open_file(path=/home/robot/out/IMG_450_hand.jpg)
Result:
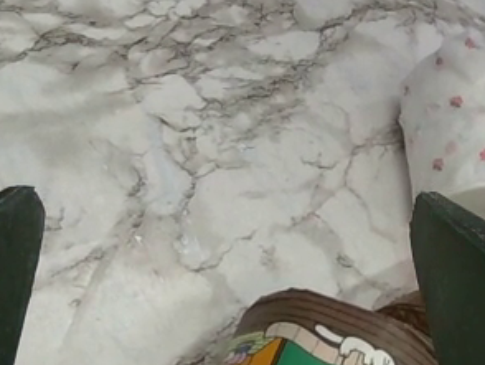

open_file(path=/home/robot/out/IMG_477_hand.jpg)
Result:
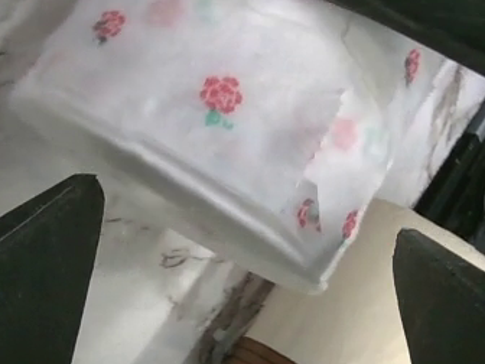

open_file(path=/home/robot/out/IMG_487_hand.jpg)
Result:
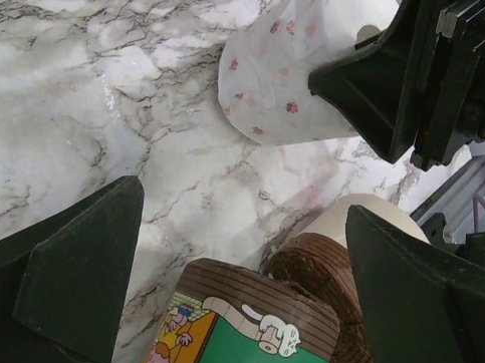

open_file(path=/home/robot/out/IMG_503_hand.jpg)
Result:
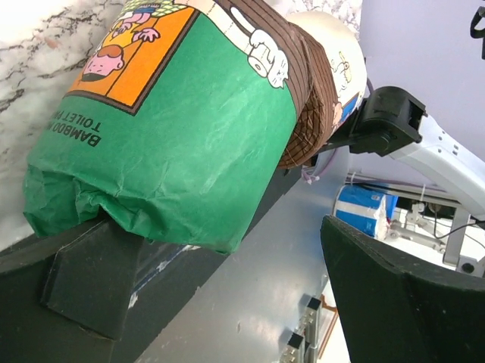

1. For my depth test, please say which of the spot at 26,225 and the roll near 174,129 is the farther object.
spot at 26,225
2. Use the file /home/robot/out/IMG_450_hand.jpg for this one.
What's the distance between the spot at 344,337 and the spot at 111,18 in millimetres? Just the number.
251
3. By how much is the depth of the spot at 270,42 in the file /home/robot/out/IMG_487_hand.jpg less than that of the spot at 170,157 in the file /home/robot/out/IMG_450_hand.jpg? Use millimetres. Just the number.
138
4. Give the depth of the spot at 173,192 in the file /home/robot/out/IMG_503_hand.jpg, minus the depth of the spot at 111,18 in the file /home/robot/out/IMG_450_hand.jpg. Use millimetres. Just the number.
-305
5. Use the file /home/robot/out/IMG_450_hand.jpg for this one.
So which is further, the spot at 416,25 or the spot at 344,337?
spot at 416,25
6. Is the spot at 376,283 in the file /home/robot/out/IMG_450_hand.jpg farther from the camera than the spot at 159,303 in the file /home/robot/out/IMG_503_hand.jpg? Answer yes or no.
yes
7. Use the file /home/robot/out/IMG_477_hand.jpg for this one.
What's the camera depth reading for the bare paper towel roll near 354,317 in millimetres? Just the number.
224
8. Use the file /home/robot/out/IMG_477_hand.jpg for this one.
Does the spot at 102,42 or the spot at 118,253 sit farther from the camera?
spot at 118,253
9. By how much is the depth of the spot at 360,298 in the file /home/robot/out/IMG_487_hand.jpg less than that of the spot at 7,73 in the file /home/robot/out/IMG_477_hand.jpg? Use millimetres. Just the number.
54
